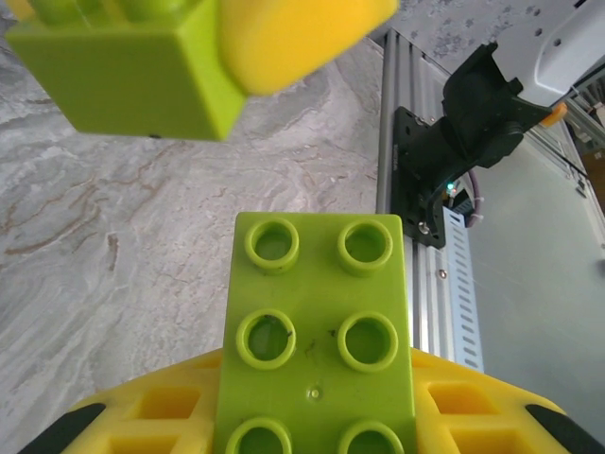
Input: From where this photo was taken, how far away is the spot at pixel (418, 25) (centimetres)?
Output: About 60.8 centimetres.
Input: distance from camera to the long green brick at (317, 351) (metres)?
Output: About 0.060 metres.
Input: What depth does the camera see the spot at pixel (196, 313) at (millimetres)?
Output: About 231 millimetres.
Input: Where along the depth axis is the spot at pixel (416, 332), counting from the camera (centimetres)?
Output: About 32.6 centimetres.
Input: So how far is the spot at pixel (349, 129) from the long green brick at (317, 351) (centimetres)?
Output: About 38.0 centimetres.
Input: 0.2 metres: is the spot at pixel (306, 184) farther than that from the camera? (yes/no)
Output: Yes.
